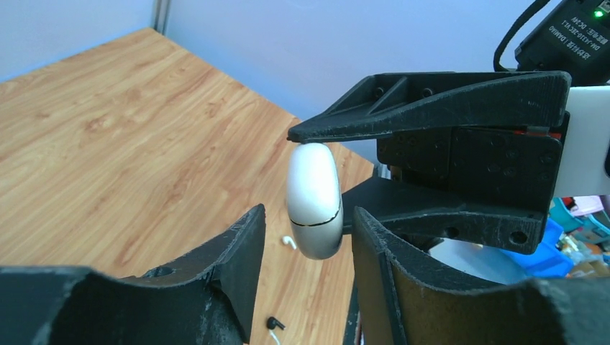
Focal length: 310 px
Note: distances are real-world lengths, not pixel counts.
Input: Checking: how far is the spot at x=379, y=212 from the spot at x=534, y=144? Use a full sentence.
Output: The distance of the spot at x=379, y=212 from the spot at x=534, y=144 is about 8.3 cm.
Input: What's the range from the camera to the spot at x=73, y=49? Use a full sentence.
Output: Seen from the camera, the spot at x=73, y=49 lies at a depth of 62.0 cm.
Input: How far away from the viewer does the spot at x=379, y=212 sit? Use a full sentence.
Output: The range from the camera to the spot at x=379, y=212 is 17.1 cm.
Input: In this photo, does the spot at x=292, y=298 lie less than 30 cm from the point the shot was taken from?
Output: no
Input: Compare the depth of the spot at x=305, y=67 and the spot at x=369, y=181; which is closer to the camera? Use a full sentence.
Output: Between the spot at x=369, y=181 and the spot at x=305, y=67, the nearer to the camera turns out to be the spot at x=369, y=181.
Input: The spot at x=119, y=90 — depth? Use a full sentence.
Output: The range from the camera to the spot at x=119, y=90 is 62.3 cm.
Input: Calculate the distance from the spot at x=119, y=90 to the spot at x=292, y=298. Use a full sentence.
Output: The vector from the spot at x=119, y=90 to the spot at x=292, y=298 has a length of 52.9 cm.
Input: Distance of the spot at x=534, y=144 from the lens? Use a full sentence.
Output: The photo places the spot at x=534, y=144 at a depth of 15.2 cm.
